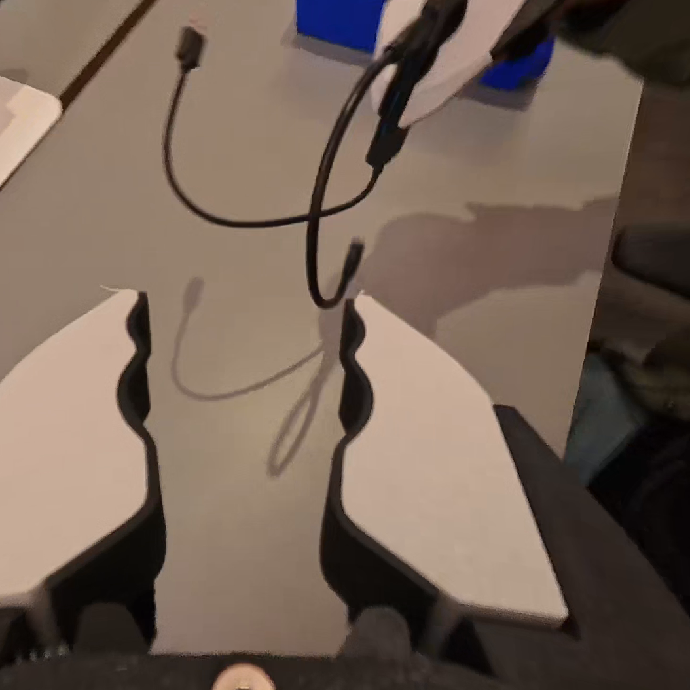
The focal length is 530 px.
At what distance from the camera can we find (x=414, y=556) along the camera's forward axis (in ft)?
0.23

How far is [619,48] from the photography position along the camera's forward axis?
37.9 cm

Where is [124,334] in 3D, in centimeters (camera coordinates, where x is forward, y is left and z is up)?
(10.0, 4.6, 0.2)

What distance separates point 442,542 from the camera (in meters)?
0.07

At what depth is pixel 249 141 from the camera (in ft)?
1.82

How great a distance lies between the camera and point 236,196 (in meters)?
0.53

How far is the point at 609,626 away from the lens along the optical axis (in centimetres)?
6.7

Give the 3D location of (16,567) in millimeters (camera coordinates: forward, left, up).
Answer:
(58, 40, -27)

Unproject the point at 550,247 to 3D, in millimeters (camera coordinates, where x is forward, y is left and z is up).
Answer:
(556, -188, 95)

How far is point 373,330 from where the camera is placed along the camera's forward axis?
0.11m

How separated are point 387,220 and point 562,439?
0.25m

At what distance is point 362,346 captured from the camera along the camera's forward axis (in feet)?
0.35

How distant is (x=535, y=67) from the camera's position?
60.3cm
